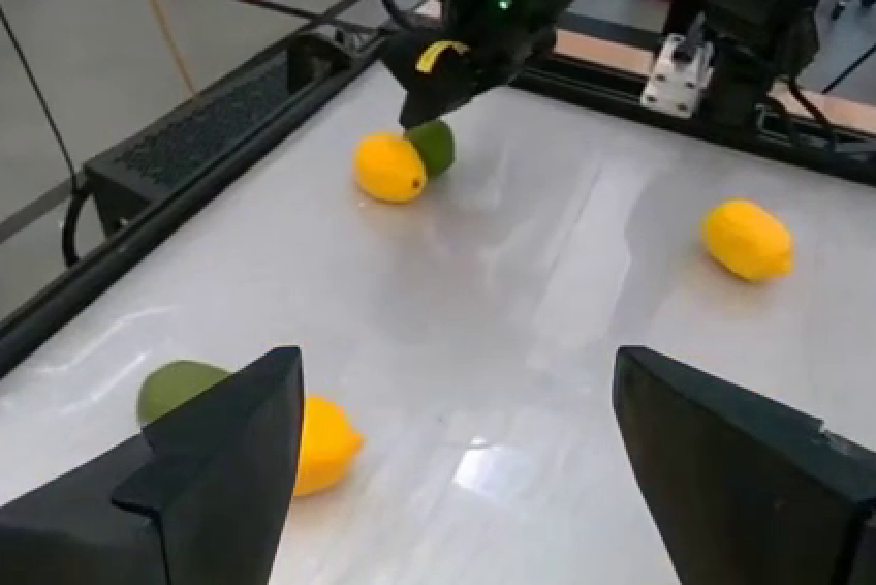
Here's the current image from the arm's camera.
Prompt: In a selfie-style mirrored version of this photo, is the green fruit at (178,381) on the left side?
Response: no

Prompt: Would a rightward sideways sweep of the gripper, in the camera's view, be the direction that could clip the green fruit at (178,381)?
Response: no

